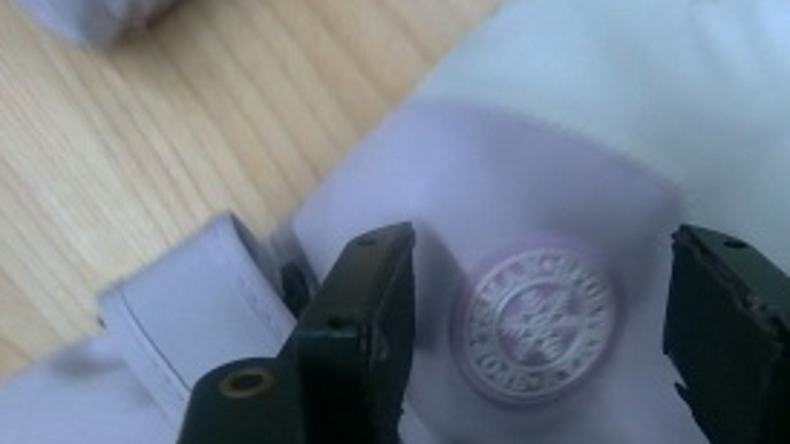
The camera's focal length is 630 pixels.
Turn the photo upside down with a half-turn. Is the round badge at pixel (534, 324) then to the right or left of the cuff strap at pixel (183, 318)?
left
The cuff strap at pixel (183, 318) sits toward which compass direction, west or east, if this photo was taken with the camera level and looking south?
east
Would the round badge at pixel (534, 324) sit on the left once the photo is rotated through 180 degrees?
yes
